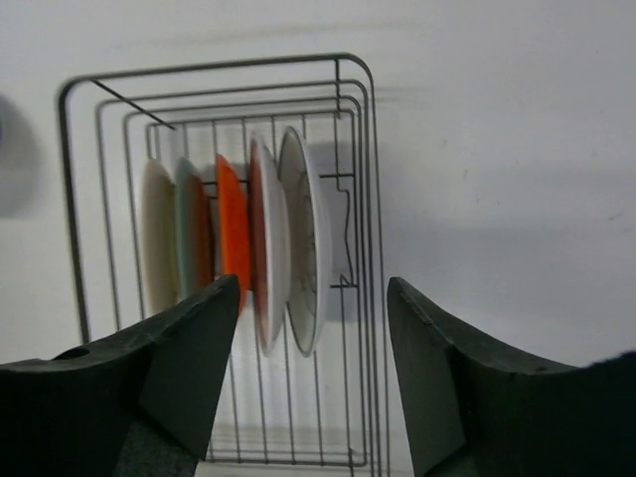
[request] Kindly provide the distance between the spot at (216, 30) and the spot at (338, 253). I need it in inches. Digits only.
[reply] 10.1
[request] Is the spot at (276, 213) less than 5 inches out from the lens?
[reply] No
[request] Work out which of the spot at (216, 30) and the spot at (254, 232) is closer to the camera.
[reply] spot at (254, 232)
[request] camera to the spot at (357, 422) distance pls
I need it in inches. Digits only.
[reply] 16.4
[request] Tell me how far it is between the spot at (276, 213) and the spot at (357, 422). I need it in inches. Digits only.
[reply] 11.0
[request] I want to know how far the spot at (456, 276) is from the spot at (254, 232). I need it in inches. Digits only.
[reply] 8.6
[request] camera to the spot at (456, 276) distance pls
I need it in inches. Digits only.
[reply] 15.3
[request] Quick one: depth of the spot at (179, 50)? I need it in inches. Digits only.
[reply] 15.4
